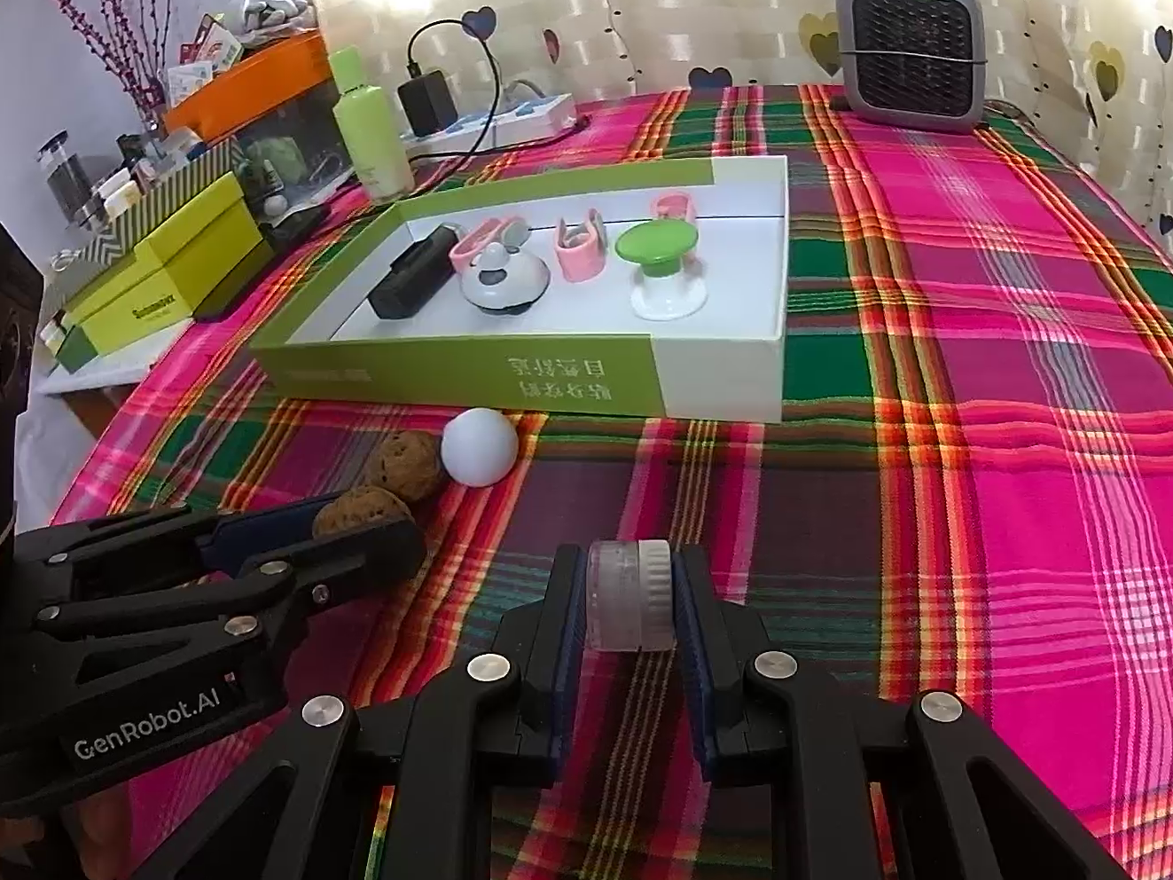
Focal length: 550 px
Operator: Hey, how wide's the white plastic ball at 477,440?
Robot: The physical width of the white plastic ball at 477,440 comes out to 25mm.
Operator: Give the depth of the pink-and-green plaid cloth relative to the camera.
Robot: The distance between the camera and the pink-and-green plaid cloth comes out to 132mm.
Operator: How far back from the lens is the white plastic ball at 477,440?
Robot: Judging by eye, the white plastic ball at 477,440 is 166mm from the camera.
